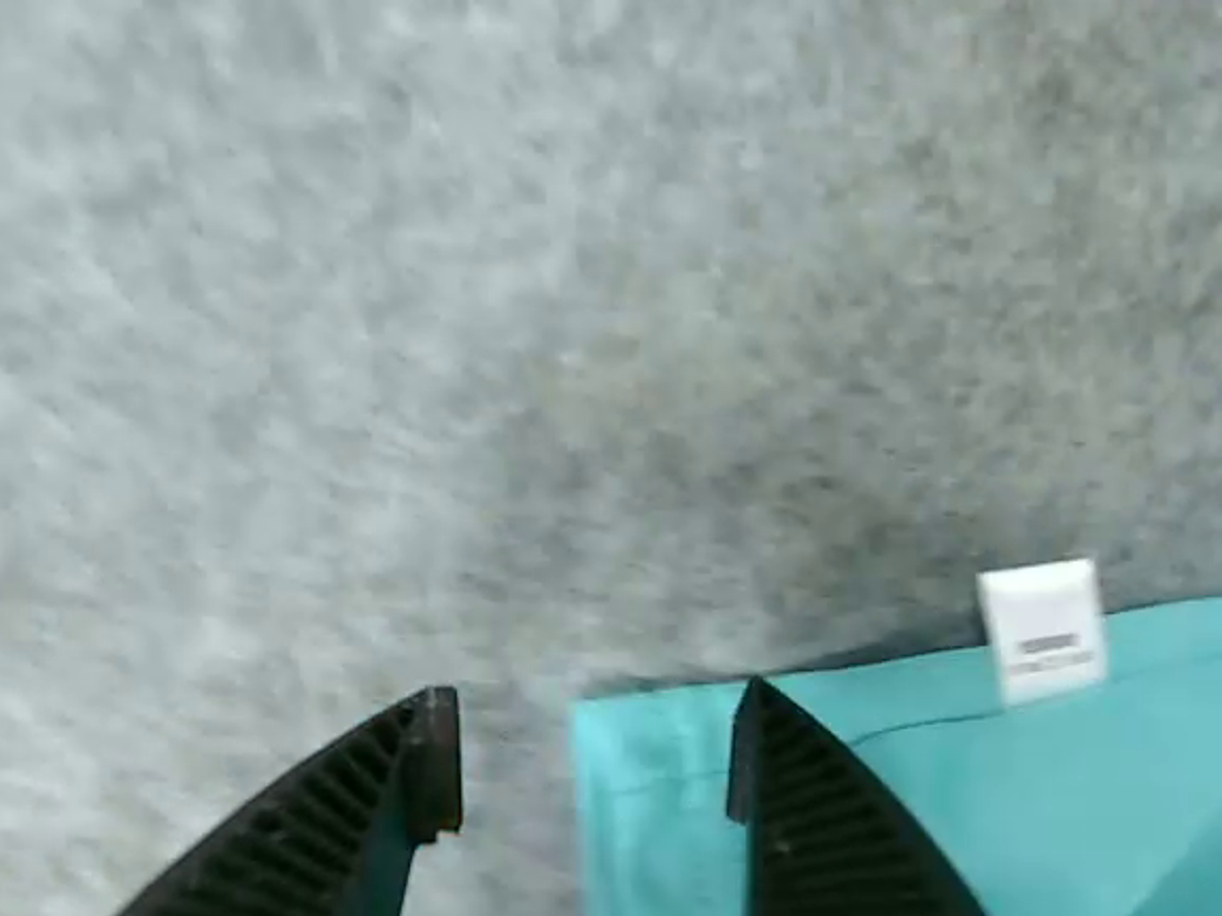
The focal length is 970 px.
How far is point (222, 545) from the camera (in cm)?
13.4
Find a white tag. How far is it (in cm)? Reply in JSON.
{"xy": [1036, 630], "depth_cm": 13.8}
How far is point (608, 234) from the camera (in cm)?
11.9
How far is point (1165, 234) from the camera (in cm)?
11.9
